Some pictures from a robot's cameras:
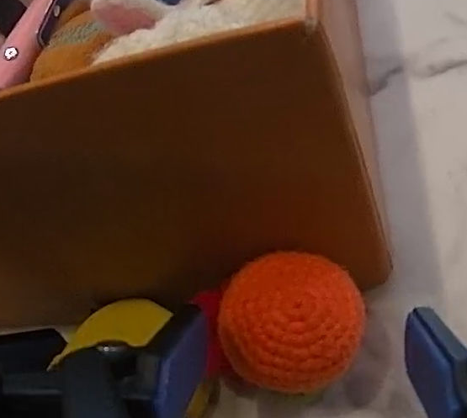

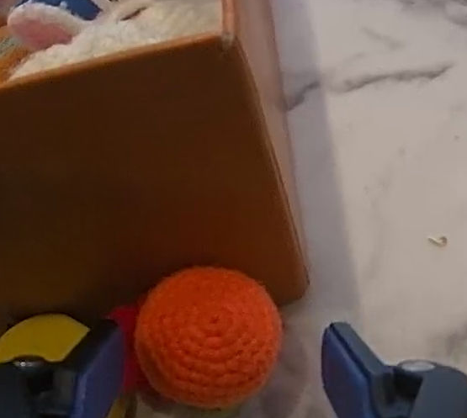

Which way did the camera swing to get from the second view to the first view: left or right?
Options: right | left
left

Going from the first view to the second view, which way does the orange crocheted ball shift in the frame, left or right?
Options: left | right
left

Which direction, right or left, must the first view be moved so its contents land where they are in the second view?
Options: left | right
left

